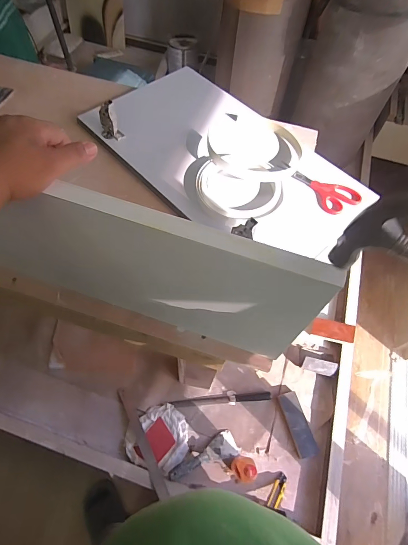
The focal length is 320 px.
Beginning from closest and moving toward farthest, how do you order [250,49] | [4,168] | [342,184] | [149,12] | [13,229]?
[4,168] < [13,229] < [342,184] < [250,49] < [149,12]

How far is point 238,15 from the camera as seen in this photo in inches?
45.64

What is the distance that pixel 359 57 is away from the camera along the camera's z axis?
3.584 feet

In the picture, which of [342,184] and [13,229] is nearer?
[13,229]

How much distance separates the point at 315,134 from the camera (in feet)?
2.625

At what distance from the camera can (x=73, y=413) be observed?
954mm

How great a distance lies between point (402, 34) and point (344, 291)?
858mm

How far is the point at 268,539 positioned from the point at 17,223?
1.745 feet

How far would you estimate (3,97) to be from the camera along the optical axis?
78.3cm

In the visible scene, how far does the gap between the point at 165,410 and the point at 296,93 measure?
4.637ft

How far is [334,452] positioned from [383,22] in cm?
130.9

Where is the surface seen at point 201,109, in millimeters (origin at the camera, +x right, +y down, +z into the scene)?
(-5, -390, 773)

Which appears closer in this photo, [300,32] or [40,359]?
[40,359]

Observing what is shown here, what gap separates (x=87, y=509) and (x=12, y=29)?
1.772 meters

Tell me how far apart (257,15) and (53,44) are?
1.169m

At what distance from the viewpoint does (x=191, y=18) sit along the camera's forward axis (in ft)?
5.643

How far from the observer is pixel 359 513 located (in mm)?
1149

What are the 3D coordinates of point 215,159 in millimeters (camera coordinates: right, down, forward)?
(23, -231, 660)

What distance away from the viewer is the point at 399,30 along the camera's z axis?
1.032 meters

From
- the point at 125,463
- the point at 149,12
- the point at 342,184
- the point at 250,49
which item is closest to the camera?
the point at 342,184

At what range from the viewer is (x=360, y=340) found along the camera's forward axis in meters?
1.458

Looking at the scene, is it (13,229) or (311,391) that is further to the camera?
(311,391)

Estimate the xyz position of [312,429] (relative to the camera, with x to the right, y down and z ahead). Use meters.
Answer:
(0.319, 0.460, 0.949)
